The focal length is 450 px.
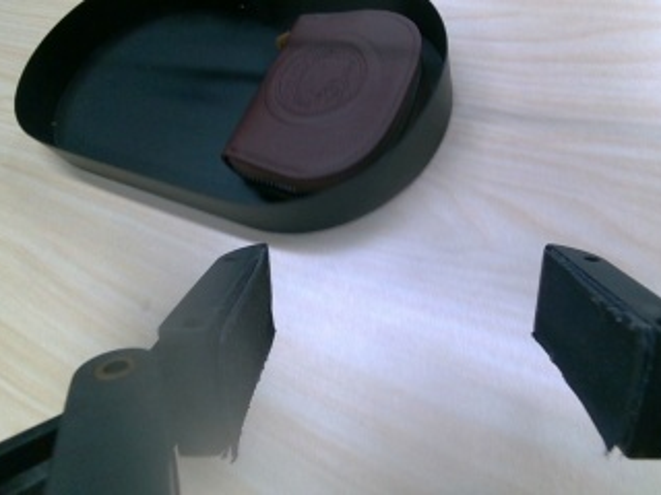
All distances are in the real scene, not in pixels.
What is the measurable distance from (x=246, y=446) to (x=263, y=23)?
260 millimetres

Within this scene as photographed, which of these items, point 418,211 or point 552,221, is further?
point 418,211

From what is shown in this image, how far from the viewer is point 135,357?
0.234 feet

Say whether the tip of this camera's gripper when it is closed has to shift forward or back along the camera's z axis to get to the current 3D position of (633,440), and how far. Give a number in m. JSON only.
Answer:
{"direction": "back", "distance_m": 0.043}

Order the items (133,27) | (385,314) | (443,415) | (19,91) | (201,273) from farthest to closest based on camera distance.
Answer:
(133,27)
(19,91)
(201,273)
(385,314)
(443,415)

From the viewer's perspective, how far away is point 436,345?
178 mm

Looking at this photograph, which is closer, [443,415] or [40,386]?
[443,415]

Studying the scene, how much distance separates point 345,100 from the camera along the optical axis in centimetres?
21.2

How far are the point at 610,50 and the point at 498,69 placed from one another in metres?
0.053

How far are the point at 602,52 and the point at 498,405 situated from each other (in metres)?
0.177

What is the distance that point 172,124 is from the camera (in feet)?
0.953

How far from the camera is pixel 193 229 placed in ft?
0.810

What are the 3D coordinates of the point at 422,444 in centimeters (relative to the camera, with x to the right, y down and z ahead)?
(3.4, 7.3, 16.4)

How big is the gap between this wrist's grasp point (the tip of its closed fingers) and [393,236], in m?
0.095

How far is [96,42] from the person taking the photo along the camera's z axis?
35.4 centimetres

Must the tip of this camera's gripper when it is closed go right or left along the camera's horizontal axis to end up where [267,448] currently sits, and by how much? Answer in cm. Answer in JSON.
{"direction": "left", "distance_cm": 4.3}

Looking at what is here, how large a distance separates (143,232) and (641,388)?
248 mm

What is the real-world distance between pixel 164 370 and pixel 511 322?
140 mm

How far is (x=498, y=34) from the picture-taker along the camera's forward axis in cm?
23.6

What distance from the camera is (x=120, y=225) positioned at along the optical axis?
0.877 feet

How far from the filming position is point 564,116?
20.2 centimetres

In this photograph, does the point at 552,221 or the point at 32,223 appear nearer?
the point at 552,221

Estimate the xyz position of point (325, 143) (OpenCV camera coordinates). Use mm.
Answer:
(-2, -48, 206)

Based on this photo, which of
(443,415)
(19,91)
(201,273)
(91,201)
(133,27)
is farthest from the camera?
(133,27)

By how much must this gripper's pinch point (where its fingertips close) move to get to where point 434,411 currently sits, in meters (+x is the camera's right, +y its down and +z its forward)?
(0.022, 0.056, 0.056)

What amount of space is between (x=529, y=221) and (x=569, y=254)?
104 millimetres

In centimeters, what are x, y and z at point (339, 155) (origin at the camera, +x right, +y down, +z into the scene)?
(0.5, -4.1, 20.1)
